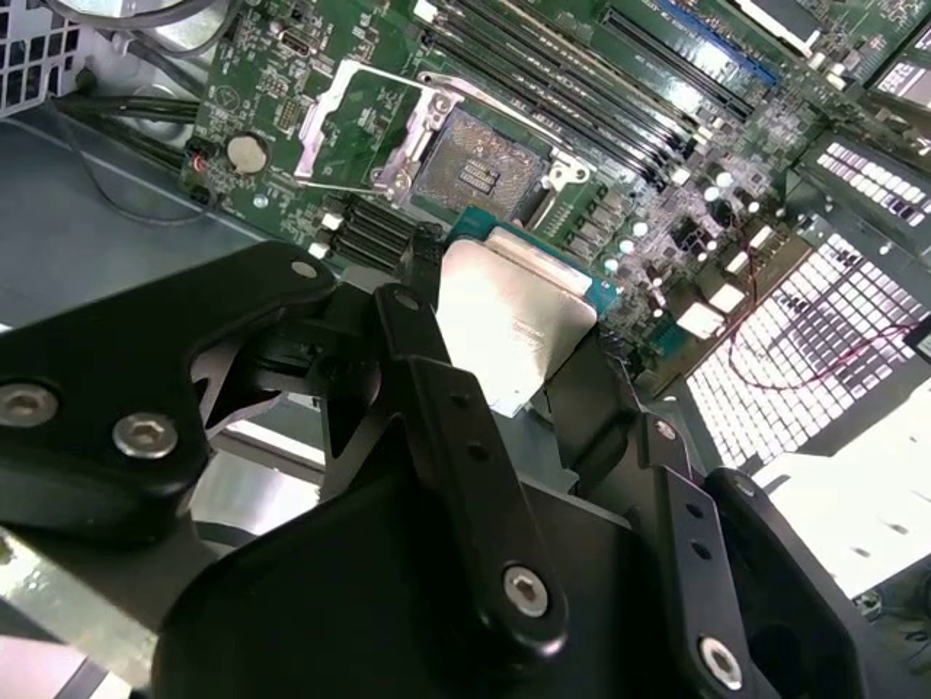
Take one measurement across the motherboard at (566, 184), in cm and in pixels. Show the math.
True size ≈ 32.9 cm
Opposite edges: (184, 184), (784, 184)
Size in the image = 784 − 184 = 600 px
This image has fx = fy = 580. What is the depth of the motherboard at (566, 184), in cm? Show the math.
Distance from the camera = focal length × true size / size in the image = 580 × 32.9 / 600 = 31.8 cm
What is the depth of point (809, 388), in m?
0.263
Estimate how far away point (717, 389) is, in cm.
31.7
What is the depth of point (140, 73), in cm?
30.2
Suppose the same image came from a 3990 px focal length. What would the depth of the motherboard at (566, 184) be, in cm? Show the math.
Distance from the camera = focal length × true size / size in the image = 3990 × 32.9 / 600 = 218.8 cm
